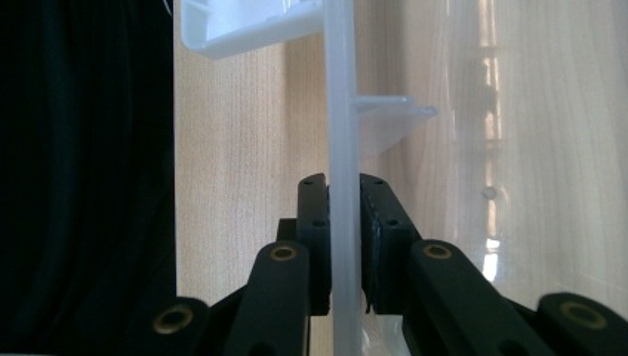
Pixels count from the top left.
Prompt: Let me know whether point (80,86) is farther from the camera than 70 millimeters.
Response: Yes.

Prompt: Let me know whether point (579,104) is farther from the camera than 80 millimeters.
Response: Yes.

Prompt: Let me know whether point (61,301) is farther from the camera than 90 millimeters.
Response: Yes.

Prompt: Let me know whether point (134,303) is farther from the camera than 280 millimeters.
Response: No.

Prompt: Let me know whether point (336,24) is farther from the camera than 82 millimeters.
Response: No.

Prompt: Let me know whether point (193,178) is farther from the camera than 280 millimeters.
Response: No.

